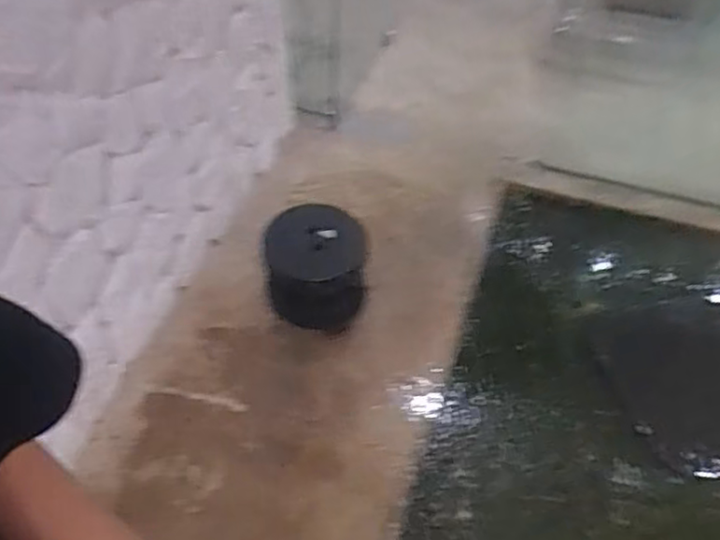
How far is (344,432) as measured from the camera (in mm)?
1329

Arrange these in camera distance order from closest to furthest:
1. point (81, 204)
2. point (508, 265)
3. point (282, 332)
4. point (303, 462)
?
1. point (81, 204)
2. point (303, 462)
3. point (282, 332)
4. point (508, 265)

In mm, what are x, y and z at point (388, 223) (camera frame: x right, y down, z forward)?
(72, -116, 1658)

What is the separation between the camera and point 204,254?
155.7 cm

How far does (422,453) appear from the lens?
1324 mm

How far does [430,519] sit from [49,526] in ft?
3.38

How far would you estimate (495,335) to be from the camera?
1508mm

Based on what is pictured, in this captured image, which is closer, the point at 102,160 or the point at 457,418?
the point at 102,160

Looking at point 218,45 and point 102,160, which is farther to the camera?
point 218,45

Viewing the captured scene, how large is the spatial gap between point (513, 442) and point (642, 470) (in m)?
0.24

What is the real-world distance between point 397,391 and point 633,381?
504 mm

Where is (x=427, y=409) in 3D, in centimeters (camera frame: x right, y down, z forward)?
(14.0, 29.3, 138.8)

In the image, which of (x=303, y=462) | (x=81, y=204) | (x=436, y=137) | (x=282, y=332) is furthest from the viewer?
(x=436, y=137)

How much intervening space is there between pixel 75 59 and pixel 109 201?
0.27m

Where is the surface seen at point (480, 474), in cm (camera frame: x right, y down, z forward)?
(23.7, 40.4, 131.5)

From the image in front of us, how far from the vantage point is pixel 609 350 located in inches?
58.93

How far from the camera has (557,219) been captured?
1.73 m

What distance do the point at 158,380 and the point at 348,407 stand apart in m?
0.41

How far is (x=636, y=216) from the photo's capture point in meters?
1.75

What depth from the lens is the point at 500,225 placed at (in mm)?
1700

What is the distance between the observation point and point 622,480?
4.216 feet

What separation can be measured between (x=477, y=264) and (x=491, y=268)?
0.04m

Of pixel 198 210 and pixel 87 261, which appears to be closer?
pixel 87 261
